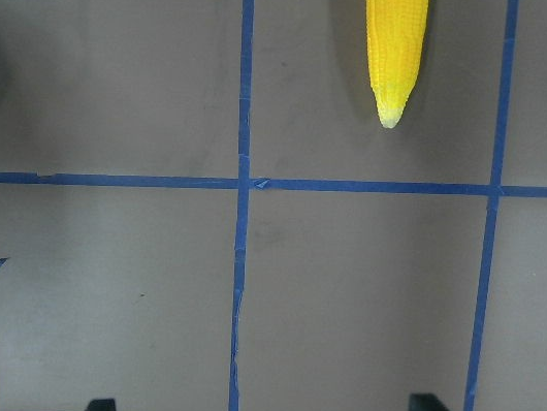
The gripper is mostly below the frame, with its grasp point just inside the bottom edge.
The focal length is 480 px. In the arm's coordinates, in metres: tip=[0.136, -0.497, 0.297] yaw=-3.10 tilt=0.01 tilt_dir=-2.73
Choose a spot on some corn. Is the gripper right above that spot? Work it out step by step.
Corn: at (398, 37)
Spot straight below the gripper: (235, 266)
Gap right in the image ≈ 0.134 m
Gap up in the image ≈ 0.195 m
Image right, in the arm's axes = (cos(yaw), sin(yaw)) = (cos(-3.10), sin(-3.10)) = (-0.999, -0.042)
Image up, in the arm's axes = (-sin(yaw), cos(yaw)) = (0.042, -0.999)
Move = gap right * image right + gap up * image up = 0.134 * (-0.999, -0.042) + 0.195 * (0.042, -0.999) = (-0.126, -0.200) m
Target = tip + move = (0.136, -0.497) + (-0.126, -0.200) = (0.010, -0.697) m
Distance to move = sqrt((-0.126)^2 + (-0.200)^2) = 0.236 m
Lined up (within 0.02 m)? 0.236 >= 0.02, so no
